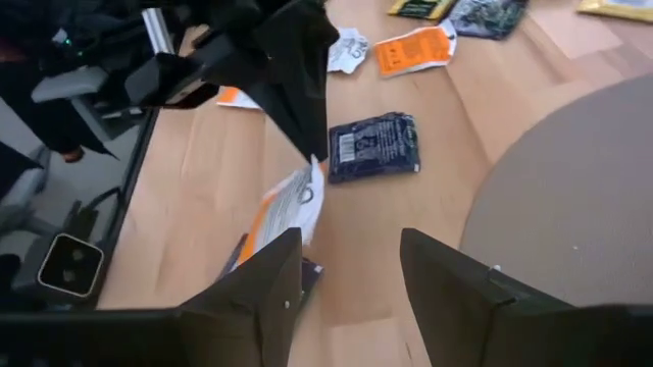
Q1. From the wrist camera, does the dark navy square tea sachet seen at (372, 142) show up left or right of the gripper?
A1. right

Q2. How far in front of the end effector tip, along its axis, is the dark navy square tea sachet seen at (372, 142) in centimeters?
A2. 18.0 centimeters

